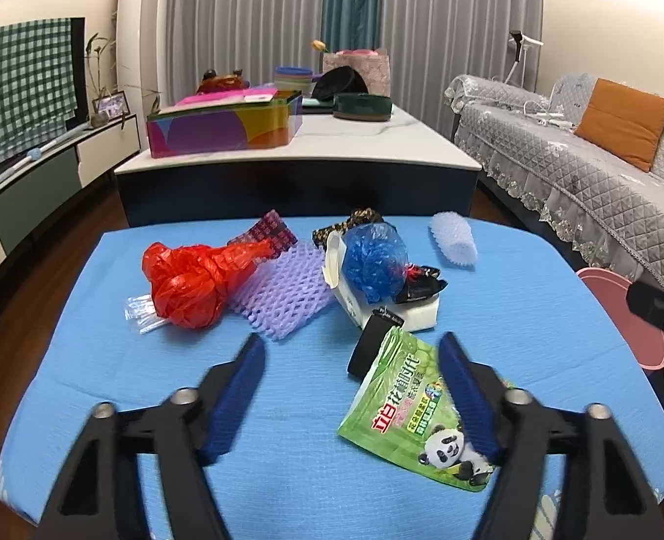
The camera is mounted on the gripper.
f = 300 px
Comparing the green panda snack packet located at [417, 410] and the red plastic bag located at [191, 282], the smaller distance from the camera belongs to the green panda snack packet.
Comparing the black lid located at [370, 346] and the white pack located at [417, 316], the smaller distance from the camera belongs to the black lid.
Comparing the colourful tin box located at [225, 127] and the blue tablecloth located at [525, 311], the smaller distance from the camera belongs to the blue tablecloth.
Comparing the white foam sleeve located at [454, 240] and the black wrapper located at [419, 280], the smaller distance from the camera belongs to the black wrapper.
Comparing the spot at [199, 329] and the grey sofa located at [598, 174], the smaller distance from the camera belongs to the spot at [199, 329].
